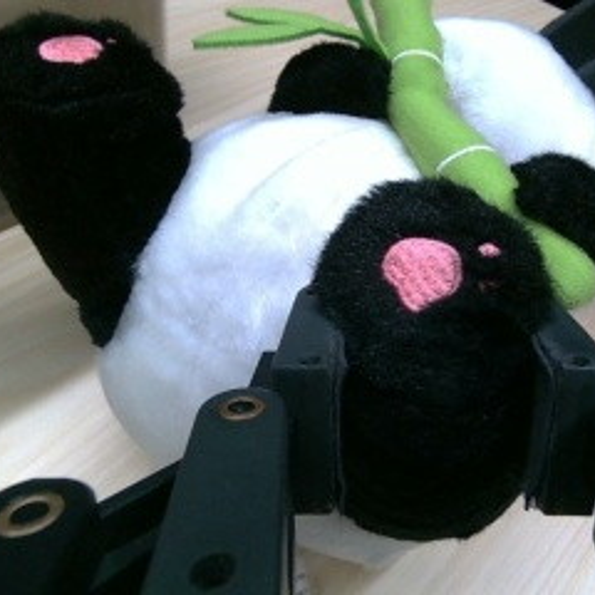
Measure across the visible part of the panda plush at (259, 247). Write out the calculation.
Actual size: about 13.3 cm
Edge pixels: (156, 456), (361, 43)
Size in the image = sqrt((361 - 156)^2 + (456 - 43)^2) = 461 px
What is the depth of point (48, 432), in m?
0.184
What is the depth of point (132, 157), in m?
0.136
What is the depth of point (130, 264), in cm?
14.6
